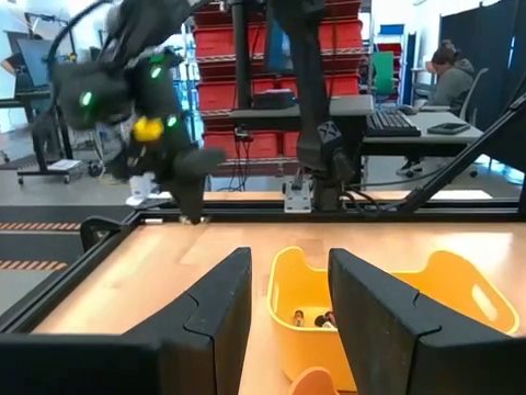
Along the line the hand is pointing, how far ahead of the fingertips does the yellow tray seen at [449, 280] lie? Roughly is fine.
Roughly 23cm.

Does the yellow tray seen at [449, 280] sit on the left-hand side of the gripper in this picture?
No.

